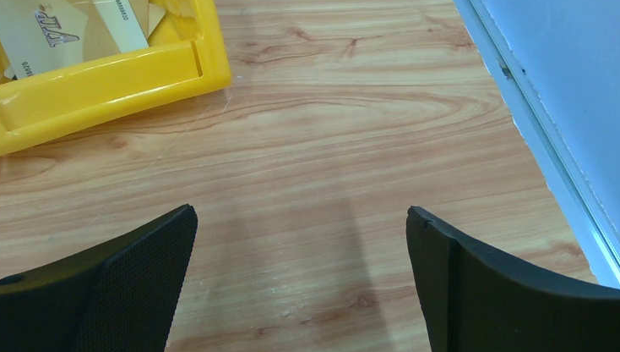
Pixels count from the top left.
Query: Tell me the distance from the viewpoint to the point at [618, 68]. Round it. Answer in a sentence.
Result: That's 11 inches.
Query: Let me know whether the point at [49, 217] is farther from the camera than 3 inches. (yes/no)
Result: Yes.
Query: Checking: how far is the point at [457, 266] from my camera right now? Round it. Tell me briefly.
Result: Roughly 4 inches.
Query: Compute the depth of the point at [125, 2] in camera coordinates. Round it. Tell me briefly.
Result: Somewhere near 9 inches.
